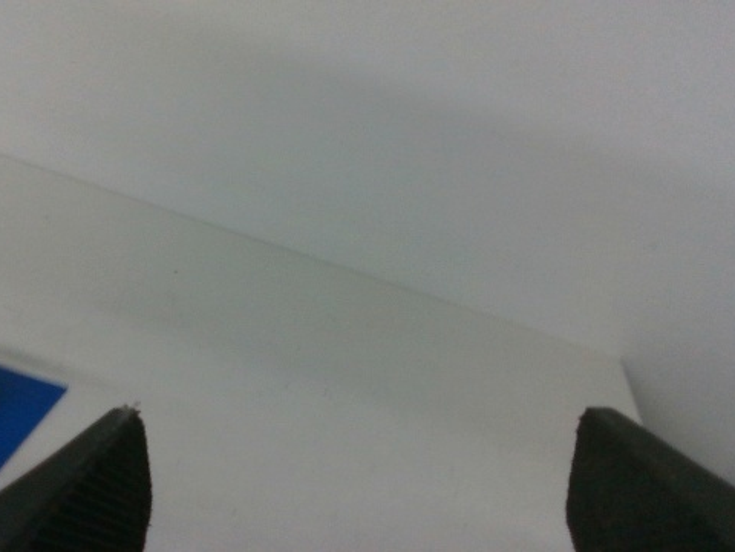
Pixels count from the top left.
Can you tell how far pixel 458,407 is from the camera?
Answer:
about 508 mm
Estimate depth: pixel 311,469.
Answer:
about 404 mm
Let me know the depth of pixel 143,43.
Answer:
about 581 mm
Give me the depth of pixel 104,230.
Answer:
about 575 mm
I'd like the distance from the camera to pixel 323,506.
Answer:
about 382 mm
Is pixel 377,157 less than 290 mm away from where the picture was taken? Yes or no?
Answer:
no
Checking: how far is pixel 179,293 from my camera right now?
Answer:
about 525 mm
